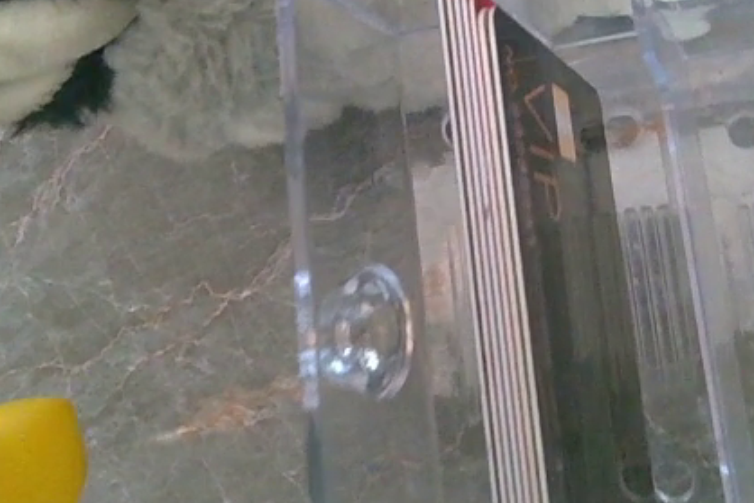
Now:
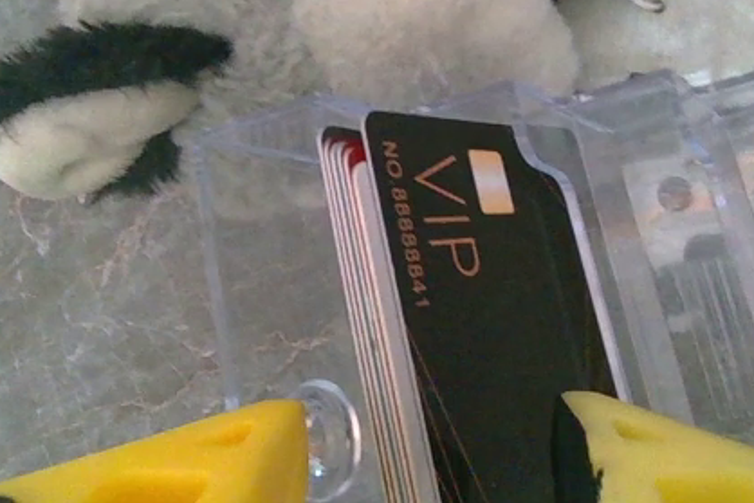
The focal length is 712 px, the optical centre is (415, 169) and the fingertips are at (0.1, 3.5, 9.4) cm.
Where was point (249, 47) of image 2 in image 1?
out of view
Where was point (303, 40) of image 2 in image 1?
out of view
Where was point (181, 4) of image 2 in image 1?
out of view
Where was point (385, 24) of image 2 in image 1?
out of view
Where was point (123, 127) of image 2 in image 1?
[50, 42]
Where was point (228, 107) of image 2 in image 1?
[169, 20]
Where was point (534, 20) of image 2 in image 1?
out of view
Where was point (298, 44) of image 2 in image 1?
out of view
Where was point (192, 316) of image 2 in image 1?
[116, 270]
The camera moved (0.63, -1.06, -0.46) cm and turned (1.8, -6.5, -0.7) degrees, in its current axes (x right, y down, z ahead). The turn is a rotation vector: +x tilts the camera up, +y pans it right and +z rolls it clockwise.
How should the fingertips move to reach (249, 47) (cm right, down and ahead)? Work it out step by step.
Match in image 1: out of view, so can't triangulate
Estimated depth ≈ 12.1 cm
Right of the camera = (x - centre x) × depth / focal length = (249 - 415) × 12.1 / 712 = -2.8 cm
Down from the camera = (y - centre y) × depth / focal length = (47 - 169) × 12.1 / 712 = -2.1 cm
Offset = (right, down, depth) - fingertips = (-2.8, -2.1, 12.1) - (0.1, 3.5, 9.4) = (-2.9, -5.6, 2.7) cm
Between the fingers? no
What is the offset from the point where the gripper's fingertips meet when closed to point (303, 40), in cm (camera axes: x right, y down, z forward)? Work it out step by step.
Match in image 1: out of view, so can't triangulate
Estimated depth ≈ 12.1 cm
Right of the camera = (x - centre x) × depth / focal length = (303 - 415) × 12.1 / 712 = -1.9 cm
Down from the camera = (y - centre y) × depth / focal length = (40 - 169) × 12.1 / 712 = -2.2 cm
Offset = (right, down, depth) - fingertips = (-1.9, -2.2, 12.1) - (0.1, 3.5, 9.4) = (-2.0, -5.7, 2.7) cm
Between the fingers? no
